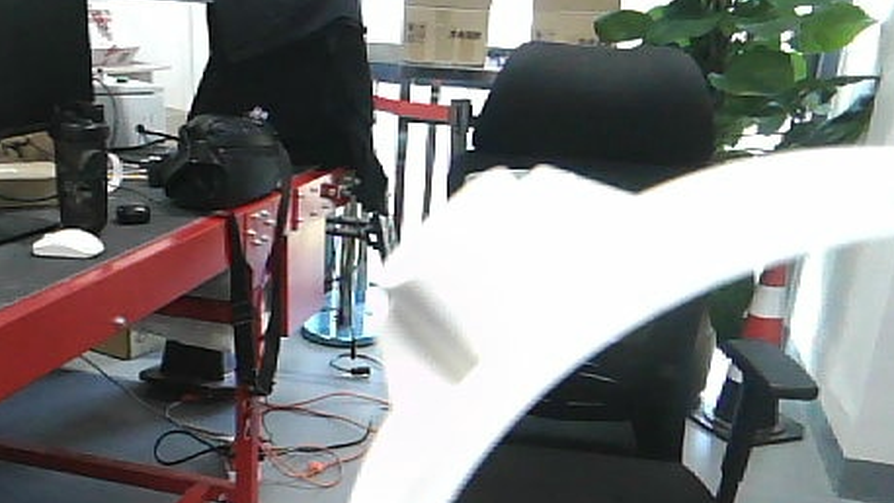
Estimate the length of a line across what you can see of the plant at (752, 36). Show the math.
Real size ~ 65.8 cm
Edge pixels: (598, 36), (855, 36)
Size in pixels = 855 - 598 = 257 px
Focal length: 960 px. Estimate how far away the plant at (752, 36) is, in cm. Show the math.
Distance = focal length * real size / size in pixels = 960 * 65.8 / 257 = 245.8 cm
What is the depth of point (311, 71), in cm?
204.0
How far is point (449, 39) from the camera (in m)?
2.799
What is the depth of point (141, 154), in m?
2.219
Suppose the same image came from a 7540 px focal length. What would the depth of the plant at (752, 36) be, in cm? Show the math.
Distance = focal length * real size / size in pixels = 7540 * 65.8 / 257 = 1930.5 cm
